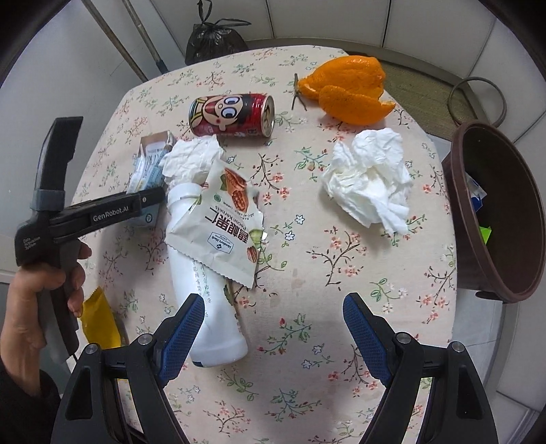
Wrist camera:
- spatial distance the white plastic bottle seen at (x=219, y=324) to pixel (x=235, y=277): 0.041 metres
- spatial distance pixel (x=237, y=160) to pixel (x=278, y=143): 0.050 metres
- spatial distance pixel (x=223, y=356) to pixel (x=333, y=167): 0.172 metres
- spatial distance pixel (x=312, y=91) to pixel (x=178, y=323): 0.255 metres
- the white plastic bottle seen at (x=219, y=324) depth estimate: 0.146 metres
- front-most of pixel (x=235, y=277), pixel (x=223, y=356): pixel (x=223, y=356)
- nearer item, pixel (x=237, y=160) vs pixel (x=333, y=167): pixel (x=333, y=167)
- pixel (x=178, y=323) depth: 0.087 metres
